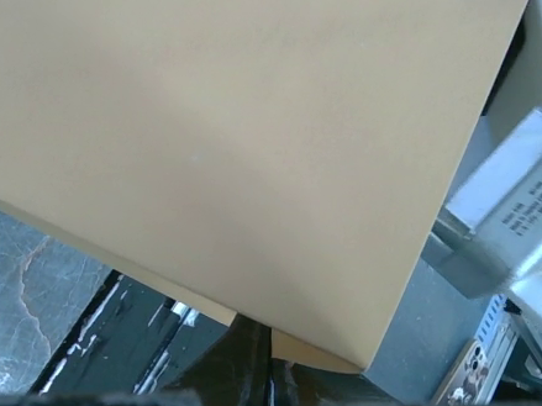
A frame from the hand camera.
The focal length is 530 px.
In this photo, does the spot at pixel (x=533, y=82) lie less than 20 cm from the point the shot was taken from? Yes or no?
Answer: Yes.
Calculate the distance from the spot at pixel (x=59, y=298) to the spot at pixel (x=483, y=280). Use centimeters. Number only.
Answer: 27.3
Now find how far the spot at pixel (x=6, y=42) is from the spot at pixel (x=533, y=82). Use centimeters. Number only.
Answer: 11.2
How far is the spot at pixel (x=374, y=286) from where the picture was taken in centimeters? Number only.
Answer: 10.0
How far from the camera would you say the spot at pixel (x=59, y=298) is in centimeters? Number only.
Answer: 32.7
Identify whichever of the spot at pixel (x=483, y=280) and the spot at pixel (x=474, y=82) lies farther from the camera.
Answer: spot at pixel (x=483, y=280)
